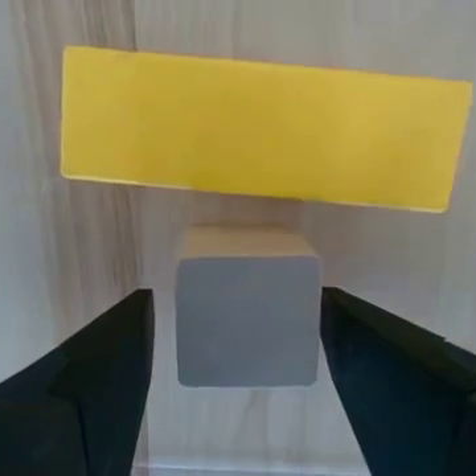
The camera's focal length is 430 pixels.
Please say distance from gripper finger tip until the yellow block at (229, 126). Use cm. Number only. 4.6
